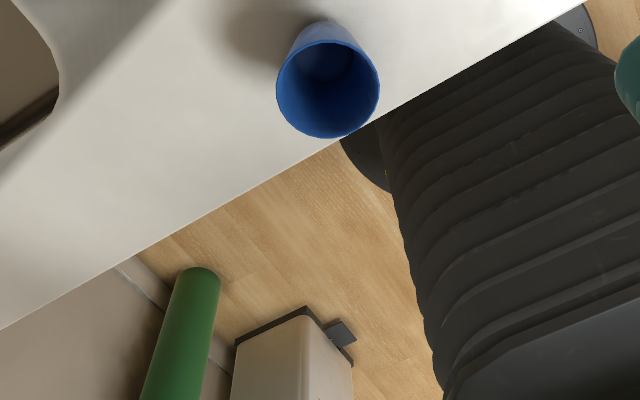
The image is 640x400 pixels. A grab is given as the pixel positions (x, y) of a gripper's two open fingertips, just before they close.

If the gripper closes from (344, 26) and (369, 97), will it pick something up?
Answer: No

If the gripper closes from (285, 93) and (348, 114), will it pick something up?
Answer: No

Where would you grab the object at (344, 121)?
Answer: [[265, 60], [384, 50]]

